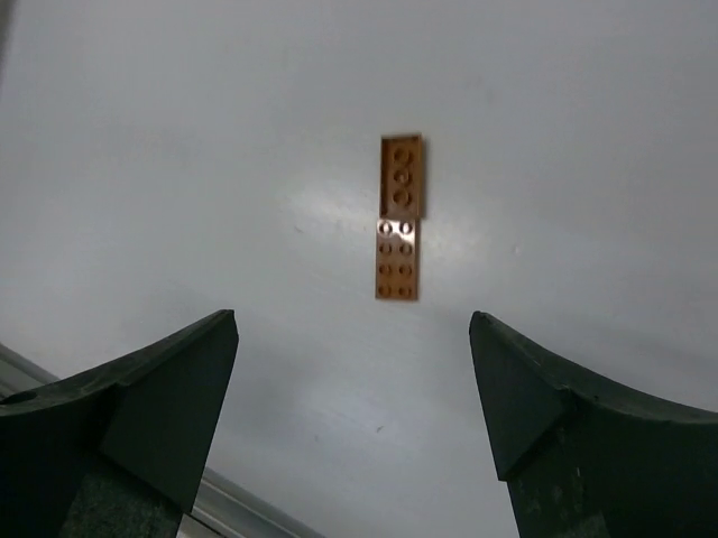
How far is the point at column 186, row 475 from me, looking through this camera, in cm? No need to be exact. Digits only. 11
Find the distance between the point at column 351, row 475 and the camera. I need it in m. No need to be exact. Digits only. 0.36
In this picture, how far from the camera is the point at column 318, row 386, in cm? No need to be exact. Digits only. 37
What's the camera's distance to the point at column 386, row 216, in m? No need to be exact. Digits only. 0.34
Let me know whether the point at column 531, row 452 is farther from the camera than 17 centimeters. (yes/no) no
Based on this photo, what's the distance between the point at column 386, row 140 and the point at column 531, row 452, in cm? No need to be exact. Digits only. 28
